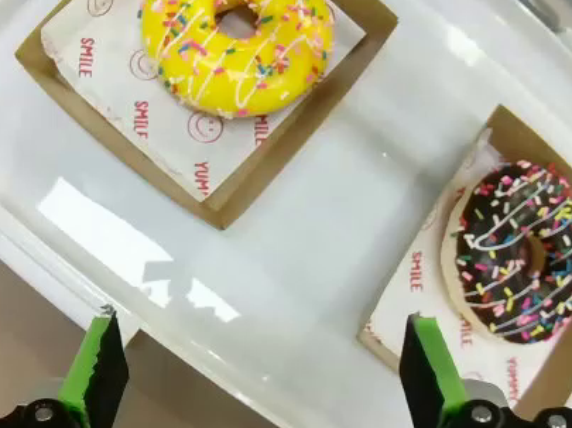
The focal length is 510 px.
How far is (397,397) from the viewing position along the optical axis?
0.839 ft

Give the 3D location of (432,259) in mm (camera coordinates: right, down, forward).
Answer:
(79, 25, 267)

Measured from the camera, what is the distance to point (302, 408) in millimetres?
243

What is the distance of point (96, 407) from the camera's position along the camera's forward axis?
0.359 feet

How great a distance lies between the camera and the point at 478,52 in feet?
0.951

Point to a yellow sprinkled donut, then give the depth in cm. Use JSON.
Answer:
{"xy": [236, 26], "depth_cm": 24.6}

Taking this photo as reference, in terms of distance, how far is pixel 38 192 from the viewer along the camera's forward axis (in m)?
0.230

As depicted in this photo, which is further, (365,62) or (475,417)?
(365,62)

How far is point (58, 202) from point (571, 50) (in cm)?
32.8

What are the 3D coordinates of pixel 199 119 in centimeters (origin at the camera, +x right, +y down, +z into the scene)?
(-4.2, -4.7, 24.8)

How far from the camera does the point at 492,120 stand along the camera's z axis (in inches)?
10.11

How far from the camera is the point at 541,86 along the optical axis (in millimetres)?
299

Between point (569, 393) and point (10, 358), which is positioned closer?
point (10, 358)

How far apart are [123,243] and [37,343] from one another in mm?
68

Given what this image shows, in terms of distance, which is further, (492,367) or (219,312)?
(492,367)

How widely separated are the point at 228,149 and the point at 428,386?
0.165 metres

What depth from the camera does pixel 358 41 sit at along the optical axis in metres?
0.246

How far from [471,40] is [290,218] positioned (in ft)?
0.525
